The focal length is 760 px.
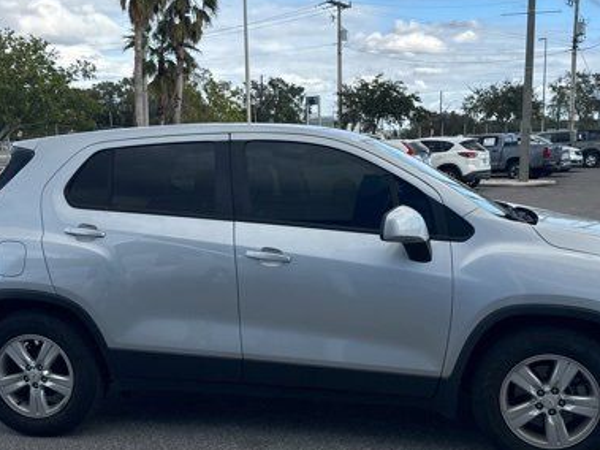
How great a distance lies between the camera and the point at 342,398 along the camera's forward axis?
158 inches

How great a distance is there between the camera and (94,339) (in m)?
4.31

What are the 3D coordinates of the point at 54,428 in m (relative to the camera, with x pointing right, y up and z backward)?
(-1.40, -1.17, -4.38)

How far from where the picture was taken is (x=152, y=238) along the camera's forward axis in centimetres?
412

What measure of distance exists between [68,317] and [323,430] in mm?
1598

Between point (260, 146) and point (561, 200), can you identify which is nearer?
point (260, 146)

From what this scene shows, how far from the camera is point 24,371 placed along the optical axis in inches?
172

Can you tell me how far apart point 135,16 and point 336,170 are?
29.3 meters

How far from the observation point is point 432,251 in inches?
150

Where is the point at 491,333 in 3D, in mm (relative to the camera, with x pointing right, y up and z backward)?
(969, -549, -3814)

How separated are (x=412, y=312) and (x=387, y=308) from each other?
0.42ft

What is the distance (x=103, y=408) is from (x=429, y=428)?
2.09 meters

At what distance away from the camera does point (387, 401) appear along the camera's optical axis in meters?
3.96

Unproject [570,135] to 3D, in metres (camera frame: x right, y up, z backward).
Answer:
(14.34, 4.73, -40.07)

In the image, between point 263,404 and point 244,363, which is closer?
point 244,363

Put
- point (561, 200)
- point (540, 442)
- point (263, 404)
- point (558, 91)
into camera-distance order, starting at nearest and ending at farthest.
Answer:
point (540, 442), point (263, 404), point (561, 200), point (558, 91)

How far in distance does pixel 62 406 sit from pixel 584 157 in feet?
130

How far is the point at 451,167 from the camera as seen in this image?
23659 millimetres

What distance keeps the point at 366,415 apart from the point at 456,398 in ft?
2.95

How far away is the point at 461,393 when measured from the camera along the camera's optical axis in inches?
157

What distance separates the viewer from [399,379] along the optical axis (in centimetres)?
388

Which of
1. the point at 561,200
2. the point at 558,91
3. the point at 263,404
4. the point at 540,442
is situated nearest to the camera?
the point at 540,442

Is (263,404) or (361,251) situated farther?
(263,404)
